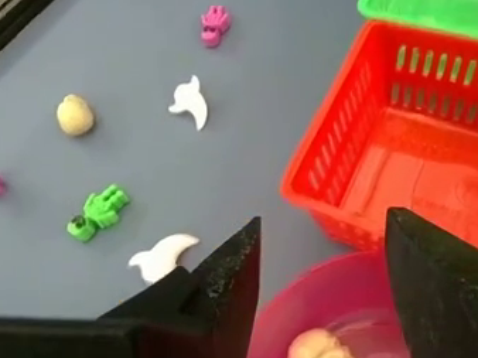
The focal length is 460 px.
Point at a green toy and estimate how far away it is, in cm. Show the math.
Location: (103, 204)
Edge pixels: (75, 237), (122, 190)
Size in pixels = √((122 - 75)² + (237 - 190)²) = 66 px
True size ≈ 3.4 cm
Distance from the camera = focal length · true size / size in pixels = 460 · 3.4 / 66 = 23.7 cm
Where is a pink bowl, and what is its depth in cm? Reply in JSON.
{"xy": [337, 300], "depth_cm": 19.5}
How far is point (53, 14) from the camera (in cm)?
37.1
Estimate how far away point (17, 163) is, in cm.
29.0
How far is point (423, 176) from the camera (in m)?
0.241
